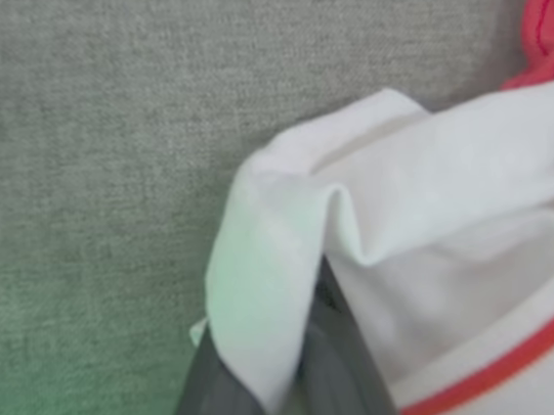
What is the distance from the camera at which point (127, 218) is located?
0.099m

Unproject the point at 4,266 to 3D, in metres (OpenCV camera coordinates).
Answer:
(-0.049, 0.011, 0.092)

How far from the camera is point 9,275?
0.092 meters

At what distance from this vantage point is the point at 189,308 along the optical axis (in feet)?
0.322

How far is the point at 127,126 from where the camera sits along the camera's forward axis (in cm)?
10.2

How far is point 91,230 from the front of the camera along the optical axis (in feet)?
0.317

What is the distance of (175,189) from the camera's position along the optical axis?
0.102 metres

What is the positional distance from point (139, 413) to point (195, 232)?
0.111 feet

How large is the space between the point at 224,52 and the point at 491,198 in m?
0.065

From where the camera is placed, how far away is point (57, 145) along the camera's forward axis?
0.098 meters

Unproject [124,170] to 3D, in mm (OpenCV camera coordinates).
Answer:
(-30, -8, 100)

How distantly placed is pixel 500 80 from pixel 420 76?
0.070ft

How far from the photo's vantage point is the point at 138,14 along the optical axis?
0.107 m

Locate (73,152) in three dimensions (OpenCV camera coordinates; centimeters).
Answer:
(-4.0, -1.1, 9.9)

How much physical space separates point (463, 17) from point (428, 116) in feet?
0.119

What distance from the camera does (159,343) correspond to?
0.096 m

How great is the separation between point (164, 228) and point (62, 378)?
3.2 cm
